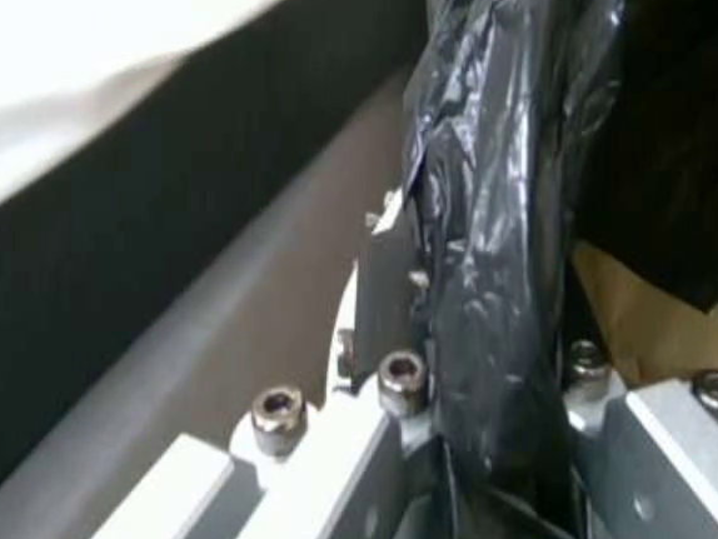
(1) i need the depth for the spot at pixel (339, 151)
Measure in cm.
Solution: 57.1
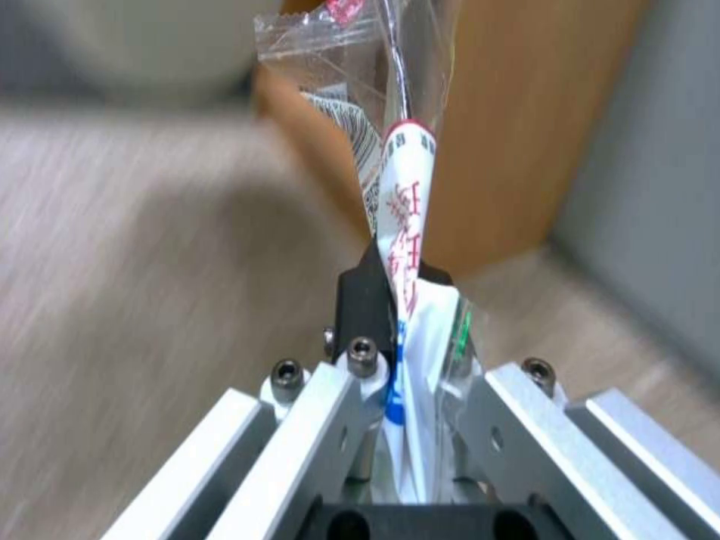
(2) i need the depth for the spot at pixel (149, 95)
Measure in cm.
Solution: 58.5
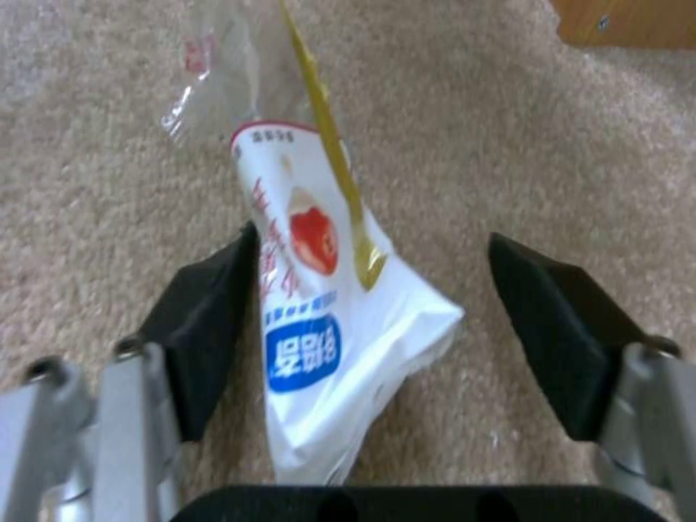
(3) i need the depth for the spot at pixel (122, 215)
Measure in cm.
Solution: 12.4
